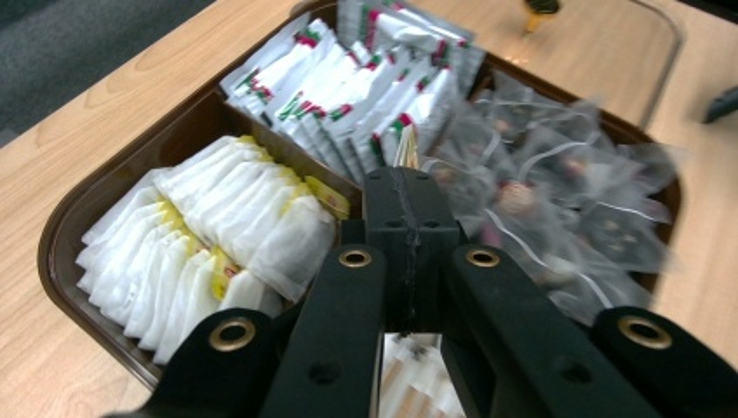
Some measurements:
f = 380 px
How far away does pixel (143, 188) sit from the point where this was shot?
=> It's 206 millimetres away.
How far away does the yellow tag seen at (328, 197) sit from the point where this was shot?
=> It's 227 millimetres away.
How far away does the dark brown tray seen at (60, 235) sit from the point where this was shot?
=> It's 176 millimetres away.
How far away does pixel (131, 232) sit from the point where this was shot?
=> It's 195 millimetres away.
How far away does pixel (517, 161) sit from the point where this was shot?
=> It's 211 millimetres away.
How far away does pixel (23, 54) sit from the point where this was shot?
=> It's 1231 millimetres away.
